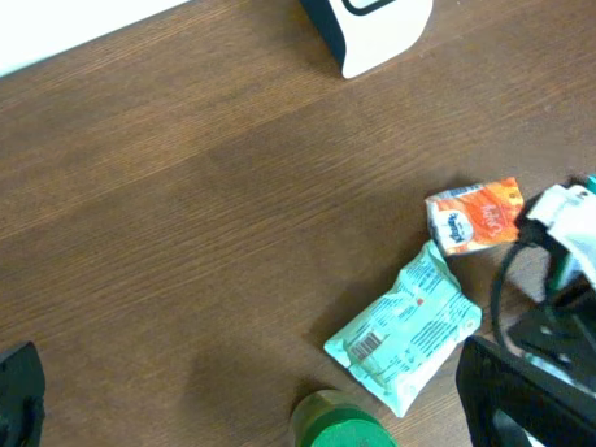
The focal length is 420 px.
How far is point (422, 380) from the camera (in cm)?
33.5
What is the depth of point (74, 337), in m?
0.361
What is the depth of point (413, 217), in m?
0.387
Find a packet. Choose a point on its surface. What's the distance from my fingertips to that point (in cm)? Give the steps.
Where the fingertips would meet: pixel (249, 364), depth: about 9.5 cm
Packet: pixel (391, 347), depth: about 34.0 cm
Ahead = object depth - fingertip depth = 34.0 - 9.5 = 24.5 cm
Right of the fingertips: about 11.2 cm
Down from the fingertips: about 7.3 cm
Total distance = sqrt(ahead^2 + right^2 + down^2) = sqrt(24.5^2 + 11.2^2 + 7.3^2) = 27.9 cm
